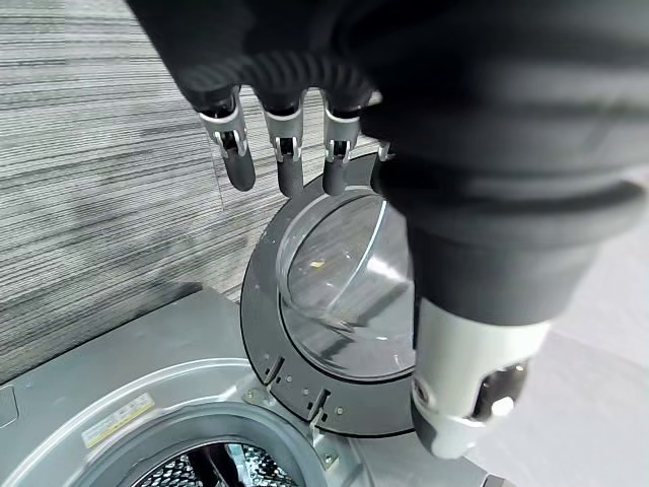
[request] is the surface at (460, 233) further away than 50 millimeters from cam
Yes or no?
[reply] yes
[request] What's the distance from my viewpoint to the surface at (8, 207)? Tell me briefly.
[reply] Depth: 453 millimeters.
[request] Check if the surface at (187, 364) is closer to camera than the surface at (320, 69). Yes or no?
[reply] no
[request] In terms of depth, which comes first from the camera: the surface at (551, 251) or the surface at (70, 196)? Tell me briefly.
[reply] The surface at (551, 251).
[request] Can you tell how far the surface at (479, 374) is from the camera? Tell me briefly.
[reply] Around 80 millimeters.
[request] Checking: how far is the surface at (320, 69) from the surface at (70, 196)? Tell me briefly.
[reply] 606 millimeters
